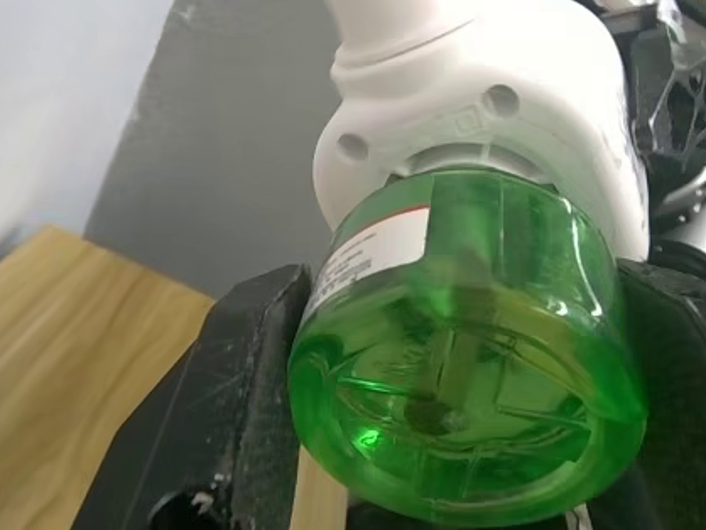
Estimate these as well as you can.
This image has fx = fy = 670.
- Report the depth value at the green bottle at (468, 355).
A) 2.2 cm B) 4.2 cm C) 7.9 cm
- C
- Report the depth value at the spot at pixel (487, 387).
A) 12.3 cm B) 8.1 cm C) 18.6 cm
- B
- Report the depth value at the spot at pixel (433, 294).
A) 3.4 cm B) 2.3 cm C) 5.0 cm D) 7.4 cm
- D
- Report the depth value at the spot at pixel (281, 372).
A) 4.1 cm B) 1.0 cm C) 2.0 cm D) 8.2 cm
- D
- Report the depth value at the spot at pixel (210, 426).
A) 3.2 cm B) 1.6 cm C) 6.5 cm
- C
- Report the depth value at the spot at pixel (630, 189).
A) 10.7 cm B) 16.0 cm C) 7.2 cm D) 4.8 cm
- A
